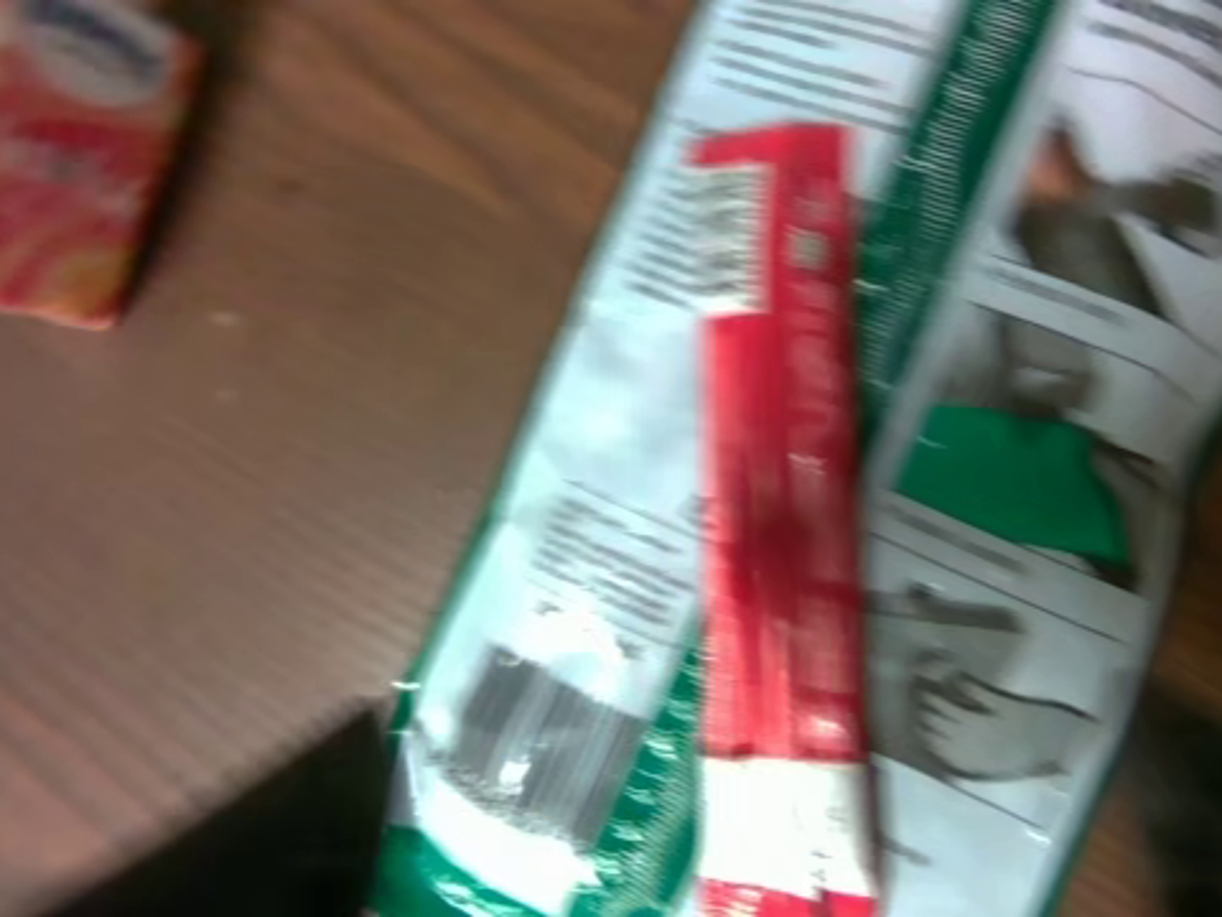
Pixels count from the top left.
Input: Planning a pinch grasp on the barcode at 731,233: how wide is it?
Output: 1.4 cm
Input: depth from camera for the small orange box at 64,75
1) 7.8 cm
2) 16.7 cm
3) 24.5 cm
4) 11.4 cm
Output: 2)
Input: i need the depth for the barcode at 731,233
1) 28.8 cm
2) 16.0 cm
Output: 2)
